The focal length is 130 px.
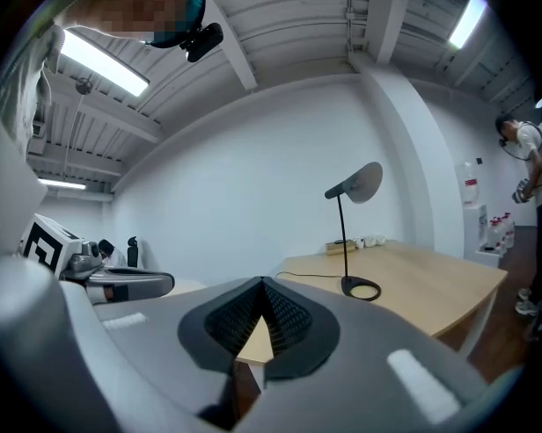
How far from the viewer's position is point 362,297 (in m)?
0.410

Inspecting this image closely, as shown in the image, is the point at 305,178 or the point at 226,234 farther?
the point at 226,234

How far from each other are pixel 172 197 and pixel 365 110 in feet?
8.132

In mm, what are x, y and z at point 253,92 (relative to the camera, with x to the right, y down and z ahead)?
(-182, -1390, 1143)

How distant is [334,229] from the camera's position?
1.092 m

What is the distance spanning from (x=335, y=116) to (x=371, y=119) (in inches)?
14.90

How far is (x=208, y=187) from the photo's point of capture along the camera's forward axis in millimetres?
1362

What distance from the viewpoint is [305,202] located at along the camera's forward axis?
3.751 ft

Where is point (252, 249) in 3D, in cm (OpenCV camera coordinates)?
(-18.5, 32.9, 126.7)

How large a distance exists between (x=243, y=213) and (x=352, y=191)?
102.5 centimetres

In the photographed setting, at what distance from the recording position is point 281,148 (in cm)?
117.3

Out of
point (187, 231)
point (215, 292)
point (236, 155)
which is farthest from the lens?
point (187, 231)

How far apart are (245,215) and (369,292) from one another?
1.109 m

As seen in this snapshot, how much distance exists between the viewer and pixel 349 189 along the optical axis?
1.414 feet

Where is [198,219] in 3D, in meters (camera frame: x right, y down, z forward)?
(-0.837, 0.033, 1.406)

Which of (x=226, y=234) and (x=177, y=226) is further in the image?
(x=177, y=226)

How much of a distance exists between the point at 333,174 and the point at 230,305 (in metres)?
1.238

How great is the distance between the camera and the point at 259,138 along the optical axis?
1.216 m

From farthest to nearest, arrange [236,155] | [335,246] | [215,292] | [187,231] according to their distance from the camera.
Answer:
[187,231]
[236,155]
[335,246]
[215,292]

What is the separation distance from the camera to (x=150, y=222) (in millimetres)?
1638

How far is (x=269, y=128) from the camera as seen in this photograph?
1189 millimetres

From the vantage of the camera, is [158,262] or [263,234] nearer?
[263,234]

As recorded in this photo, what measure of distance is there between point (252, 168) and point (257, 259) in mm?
901
